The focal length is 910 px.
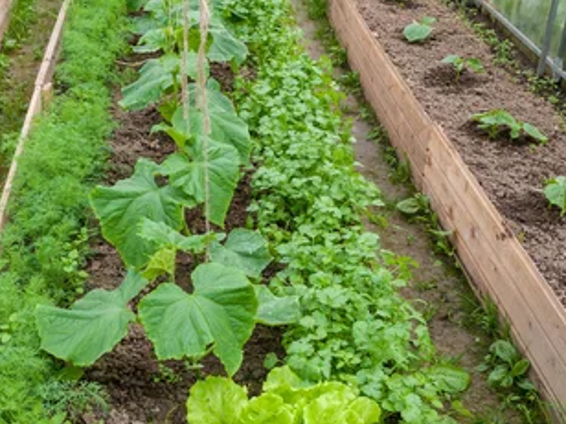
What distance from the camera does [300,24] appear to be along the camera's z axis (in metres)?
8.09

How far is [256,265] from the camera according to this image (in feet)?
11.9

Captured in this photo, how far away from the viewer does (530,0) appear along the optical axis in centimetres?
669

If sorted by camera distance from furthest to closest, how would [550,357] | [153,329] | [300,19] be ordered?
[300,19]
[550,357]
[153,329]

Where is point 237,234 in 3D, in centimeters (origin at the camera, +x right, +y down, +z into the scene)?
(-19, 9, 376)

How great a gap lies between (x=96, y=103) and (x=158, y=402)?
2.30 meters

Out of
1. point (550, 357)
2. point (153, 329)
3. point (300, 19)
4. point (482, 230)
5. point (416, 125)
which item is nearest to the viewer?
point (153, 329)

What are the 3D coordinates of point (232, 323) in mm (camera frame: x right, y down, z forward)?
(-168, 373, 3011)

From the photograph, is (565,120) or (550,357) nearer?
(550,357)

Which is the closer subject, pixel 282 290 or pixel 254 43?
pixel 282 290

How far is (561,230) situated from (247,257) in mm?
1635

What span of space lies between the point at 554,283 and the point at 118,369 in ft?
6.31

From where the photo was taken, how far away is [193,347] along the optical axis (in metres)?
2.90

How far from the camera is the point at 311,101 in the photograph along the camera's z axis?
486 centimetres

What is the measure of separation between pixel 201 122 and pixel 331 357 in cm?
142

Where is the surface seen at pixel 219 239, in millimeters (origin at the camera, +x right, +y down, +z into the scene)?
(-265, 115, 3789)

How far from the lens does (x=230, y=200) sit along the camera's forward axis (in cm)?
410

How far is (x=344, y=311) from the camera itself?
10.9ft

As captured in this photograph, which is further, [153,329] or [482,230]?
[482,230]

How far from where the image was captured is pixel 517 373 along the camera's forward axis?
393 cm

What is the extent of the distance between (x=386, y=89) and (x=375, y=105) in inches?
10.5

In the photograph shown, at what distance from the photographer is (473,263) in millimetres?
4577

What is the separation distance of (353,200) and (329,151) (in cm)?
41
